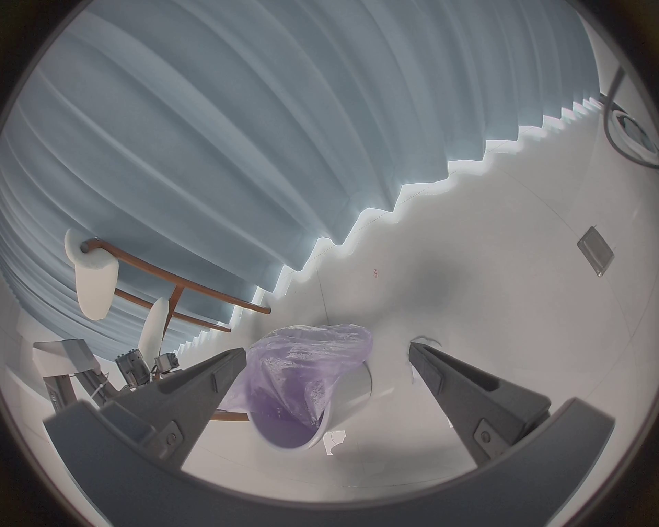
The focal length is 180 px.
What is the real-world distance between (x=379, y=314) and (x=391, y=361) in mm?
141

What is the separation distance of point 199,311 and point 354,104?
3.365 feet

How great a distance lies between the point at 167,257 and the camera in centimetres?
55.2

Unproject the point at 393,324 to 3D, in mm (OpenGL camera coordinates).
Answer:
(185, -170, -477)

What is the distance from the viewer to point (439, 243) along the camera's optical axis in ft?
1.66

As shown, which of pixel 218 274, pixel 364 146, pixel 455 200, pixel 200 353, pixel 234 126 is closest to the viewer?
pixel 234 126

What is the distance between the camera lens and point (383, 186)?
55.6cm

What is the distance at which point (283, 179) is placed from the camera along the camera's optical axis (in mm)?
454

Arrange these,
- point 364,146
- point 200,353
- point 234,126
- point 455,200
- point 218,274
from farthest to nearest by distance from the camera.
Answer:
point 200,353 > point 218,274 > point 455,200 > point 364,146 > point 234,126

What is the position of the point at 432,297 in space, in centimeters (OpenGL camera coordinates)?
(28.8, -9.1, -44.9)

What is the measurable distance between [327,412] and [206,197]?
0.60 meters

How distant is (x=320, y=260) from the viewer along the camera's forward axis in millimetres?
780

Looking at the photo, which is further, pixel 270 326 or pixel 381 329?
pixel 270 326

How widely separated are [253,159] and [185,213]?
11.65 inches

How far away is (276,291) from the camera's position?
0.84 meters

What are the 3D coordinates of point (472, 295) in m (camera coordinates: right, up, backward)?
(0.376, -0.080, -0.385)

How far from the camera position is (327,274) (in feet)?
2.37

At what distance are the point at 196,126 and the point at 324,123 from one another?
0.34 metres

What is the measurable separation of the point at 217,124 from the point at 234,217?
281 millimetres

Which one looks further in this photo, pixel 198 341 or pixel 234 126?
pixel 198 341

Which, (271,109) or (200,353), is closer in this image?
(271,109)

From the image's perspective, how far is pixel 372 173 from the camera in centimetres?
50.9

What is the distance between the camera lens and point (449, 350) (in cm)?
36.1
